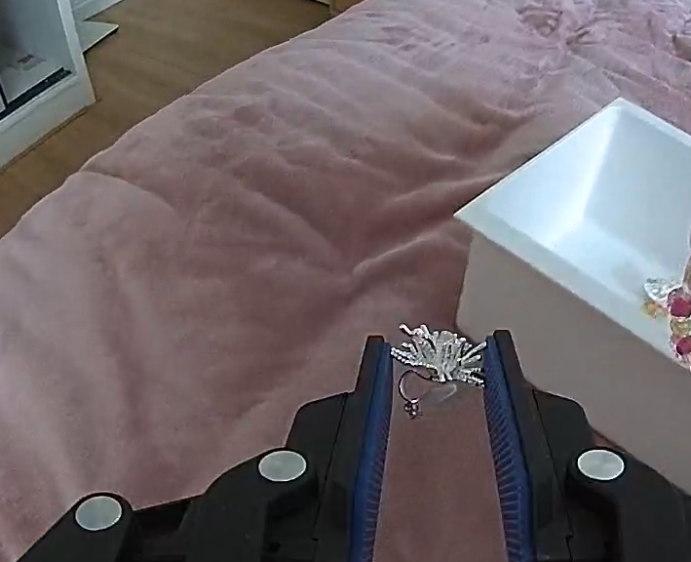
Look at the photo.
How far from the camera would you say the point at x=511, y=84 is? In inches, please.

20.5in

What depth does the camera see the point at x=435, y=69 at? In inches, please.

20.2in

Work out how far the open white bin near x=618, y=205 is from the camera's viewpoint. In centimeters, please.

39.7cm

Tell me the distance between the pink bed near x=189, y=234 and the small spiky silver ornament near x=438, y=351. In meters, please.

0.277m

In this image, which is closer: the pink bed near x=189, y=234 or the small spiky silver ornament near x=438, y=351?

the small spiky silver ornament

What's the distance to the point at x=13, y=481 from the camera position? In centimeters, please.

28.0cm

